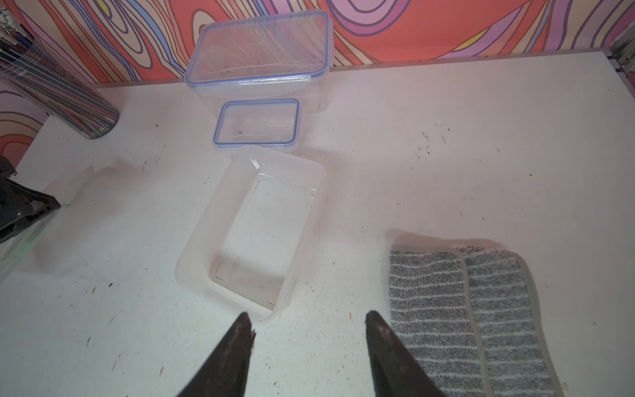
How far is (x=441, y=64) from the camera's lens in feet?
1.364

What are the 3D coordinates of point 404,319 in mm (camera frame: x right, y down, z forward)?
(111, 129, 254)

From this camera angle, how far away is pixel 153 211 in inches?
14.75

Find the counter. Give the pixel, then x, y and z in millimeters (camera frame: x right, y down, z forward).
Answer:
(447,154), at (217, -63, 342)

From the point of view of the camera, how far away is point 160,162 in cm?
41.5

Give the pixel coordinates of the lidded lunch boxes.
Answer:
(261, 51)

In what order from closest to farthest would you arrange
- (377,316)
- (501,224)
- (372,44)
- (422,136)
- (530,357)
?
1. (377,316)
2. (530,357)
3. (501,224)
4. (422,136)
5. (372,44)

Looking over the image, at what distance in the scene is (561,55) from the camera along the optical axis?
0.385m

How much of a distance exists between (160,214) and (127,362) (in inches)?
7.57

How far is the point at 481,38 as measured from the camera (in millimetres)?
409

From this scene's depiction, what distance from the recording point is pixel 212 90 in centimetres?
35.7

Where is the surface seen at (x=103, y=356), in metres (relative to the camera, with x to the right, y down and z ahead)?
(-0.271, 0.197, 0.296)

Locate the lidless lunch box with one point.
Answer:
[206, 241]

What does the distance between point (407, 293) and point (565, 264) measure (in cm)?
19.5

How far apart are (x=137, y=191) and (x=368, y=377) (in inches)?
17.50

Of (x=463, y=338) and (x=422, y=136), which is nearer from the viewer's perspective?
(x=463, y=338)

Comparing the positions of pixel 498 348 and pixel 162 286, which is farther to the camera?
pixel 162 286

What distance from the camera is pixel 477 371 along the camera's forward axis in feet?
0.760

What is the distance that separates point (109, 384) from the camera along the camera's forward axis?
0.282 meters

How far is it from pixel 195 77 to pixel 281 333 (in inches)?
15.08
